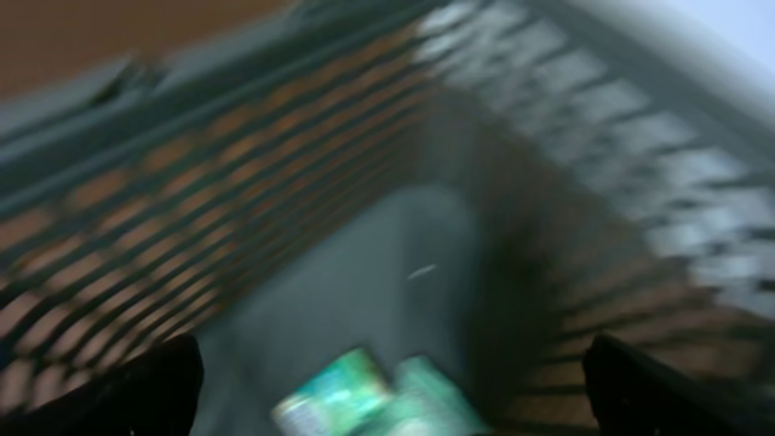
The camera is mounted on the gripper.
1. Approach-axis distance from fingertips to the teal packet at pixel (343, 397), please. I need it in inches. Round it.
~6 inches.
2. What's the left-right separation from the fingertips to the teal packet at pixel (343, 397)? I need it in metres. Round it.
Left by 0.04 metres.
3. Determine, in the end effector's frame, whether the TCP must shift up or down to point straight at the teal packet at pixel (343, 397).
Down.
